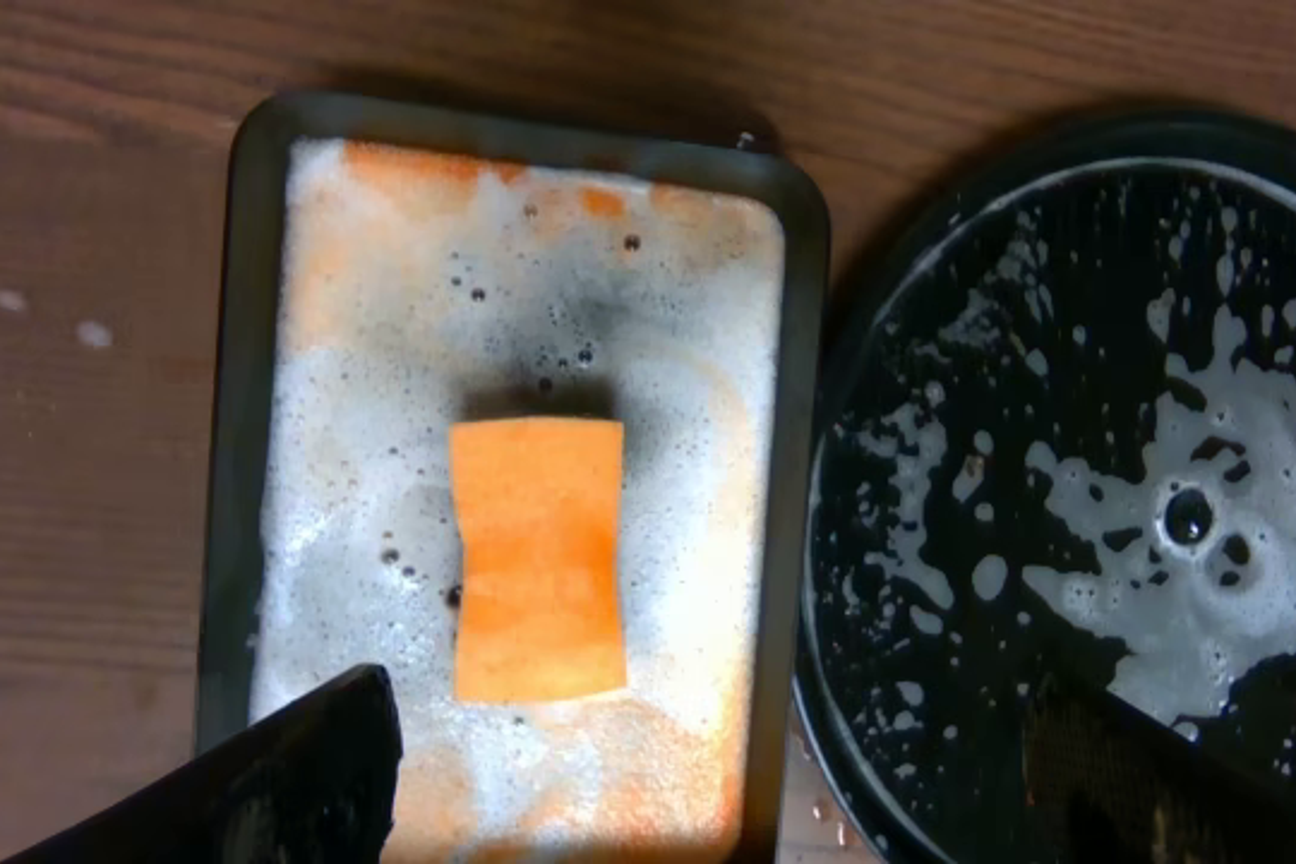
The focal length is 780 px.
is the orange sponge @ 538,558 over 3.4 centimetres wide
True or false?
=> True
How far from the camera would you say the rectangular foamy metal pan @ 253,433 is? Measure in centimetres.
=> 25 centimetres
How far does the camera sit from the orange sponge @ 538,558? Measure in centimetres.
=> 25 centimetres
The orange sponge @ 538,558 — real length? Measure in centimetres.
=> 9 centimetres
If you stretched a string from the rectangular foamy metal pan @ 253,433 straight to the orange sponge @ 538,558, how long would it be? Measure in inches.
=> 4 inches
